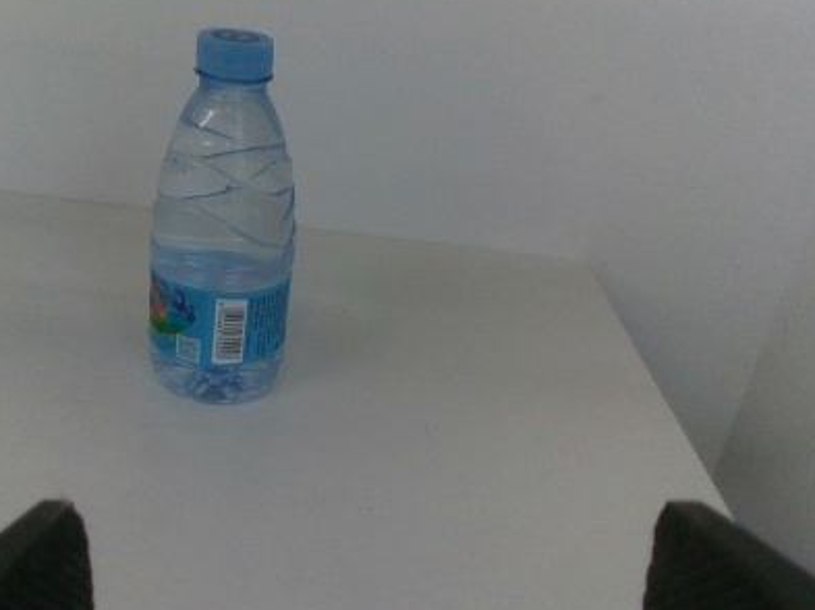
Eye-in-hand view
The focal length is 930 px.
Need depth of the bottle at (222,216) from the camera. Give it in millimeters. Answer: Around 414 millimeters.
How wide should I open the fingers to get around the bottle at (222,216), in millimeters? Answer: Around 63 millimeters.
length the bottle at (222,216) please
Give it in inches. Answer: Around 6.7 inches.
